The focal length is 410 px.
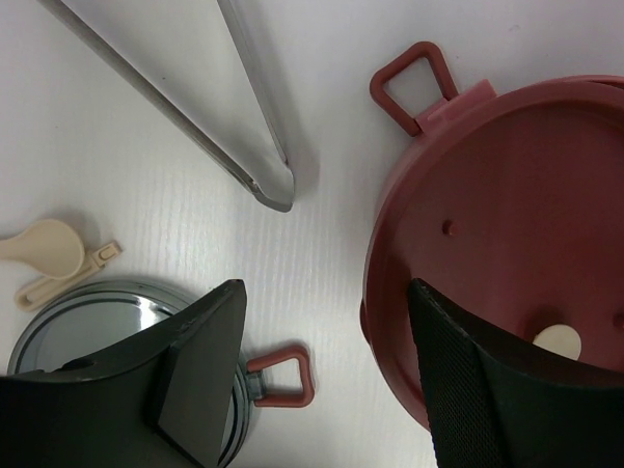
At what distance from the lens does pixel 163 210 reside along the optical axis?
227 millimetres

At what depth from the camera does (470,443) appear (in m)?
0.083

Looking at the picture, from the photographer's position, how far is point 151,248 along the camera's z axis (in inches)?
9.12

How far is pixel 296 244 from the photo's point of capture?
22.7 centimetres

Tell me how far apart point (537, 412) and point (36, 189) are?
258 mm

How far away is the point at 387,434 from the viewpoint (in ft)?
0.815

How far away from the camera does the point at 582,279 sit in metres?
0.153

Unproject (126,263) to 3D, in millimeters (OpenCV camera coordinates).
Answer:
(-107, 17, 234)

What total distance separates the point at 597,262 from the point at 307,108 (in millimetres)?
148

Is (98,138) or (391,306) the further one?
(98,138)

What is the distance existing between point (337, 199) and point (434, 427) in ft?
0.433

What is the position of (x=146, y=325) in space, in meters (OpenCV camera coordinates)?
(-0.092, 0.051, 0.228)

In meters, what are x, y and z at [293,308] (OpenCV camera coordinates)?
(-0.011, 0.043, 0.235)

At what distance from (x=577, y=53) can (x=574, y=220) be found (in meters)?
0.105

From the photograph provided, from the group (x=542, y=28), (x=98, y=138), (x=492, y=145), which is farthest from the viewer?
(x=98, y=138)

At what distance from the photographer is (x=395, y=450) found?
25.1 cm

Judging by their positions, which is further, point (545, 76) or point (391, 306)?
point (545, 76)

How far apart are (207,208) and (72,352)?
0.118m

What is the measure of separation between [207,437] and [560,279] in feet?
0.447

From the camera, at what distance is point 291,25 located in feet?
0.668

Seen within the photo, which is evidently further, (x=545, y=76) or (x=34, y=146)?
(x=34, y=146)

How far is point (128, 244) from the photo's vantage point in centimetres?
23.2

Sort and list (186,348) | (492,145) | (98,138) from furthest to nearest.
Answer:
(98,138) → (492,145) → (186,348)
